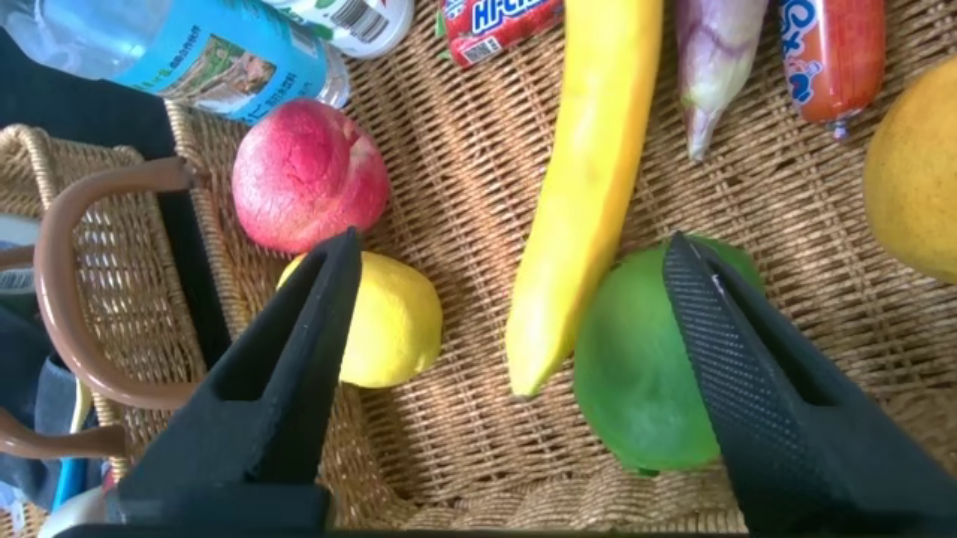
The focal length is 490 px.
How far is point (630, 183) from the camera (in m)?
0.189
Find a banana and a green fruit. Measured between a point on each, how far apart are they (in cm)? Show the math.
Banana: pixel (588, 165), depth: about 18.4 cm
Green fruit: pixel (643, 366), depth: about 15.9 cm
Gap in the image plane: about 7.3 cm
Depth gap = 18.4 - 15.9 = 2.5 cm
Total distance = sqrt(gap in the image plane^2 + depth gap^2) = sqrt(7.3^2 + 2.5^2) = 7.7 cm
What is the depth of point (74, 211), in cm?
18.4
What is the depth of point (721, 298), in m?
0.100
